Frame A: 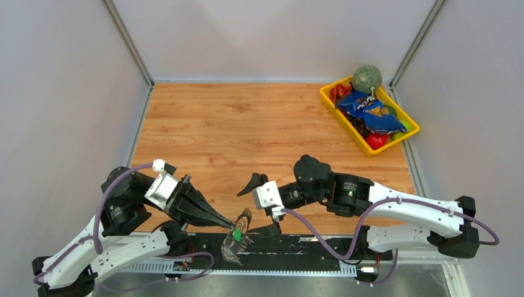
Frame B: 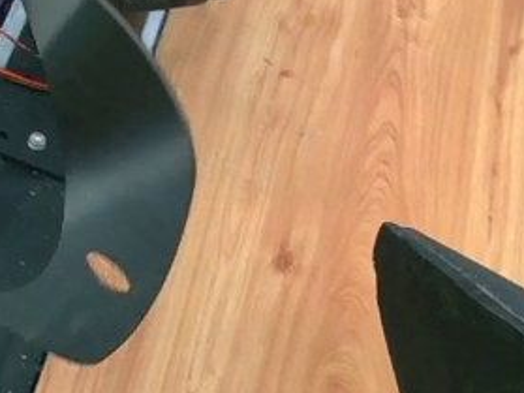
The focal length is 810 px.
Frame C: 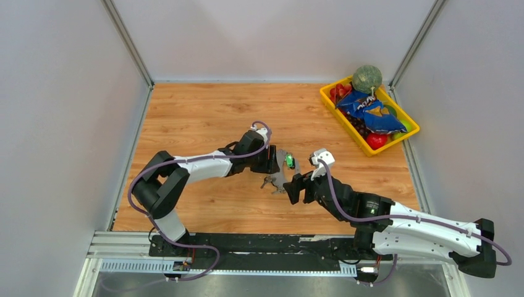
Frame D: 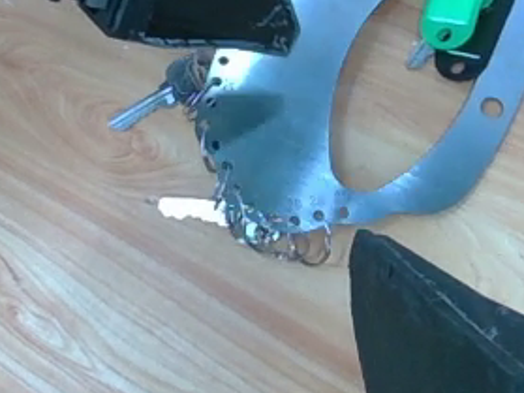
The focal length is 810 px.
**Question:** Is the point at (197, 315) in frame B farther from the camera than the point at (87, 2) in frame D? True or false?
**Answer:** true

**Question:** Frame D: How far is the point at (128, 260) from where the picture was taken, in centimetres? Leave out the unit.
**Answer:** 34.1

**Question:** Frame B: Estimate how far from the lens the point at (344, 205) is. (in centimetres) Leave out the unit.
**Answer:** 52.7

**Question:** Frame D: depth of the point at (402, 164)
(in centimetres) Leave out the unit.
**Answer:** 33.8

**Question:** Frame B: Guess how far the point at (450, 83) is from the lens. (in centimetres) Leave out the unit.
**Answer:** 59.9

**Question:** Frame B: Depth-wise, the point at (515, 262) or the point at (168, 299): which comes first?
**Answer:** point at (168, 299)

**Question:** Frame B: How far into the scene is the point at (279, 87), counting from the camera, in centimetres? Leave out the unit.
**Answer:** 54.1

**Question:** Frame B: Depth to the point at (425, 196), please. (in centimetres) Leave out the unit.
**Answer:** 55.4

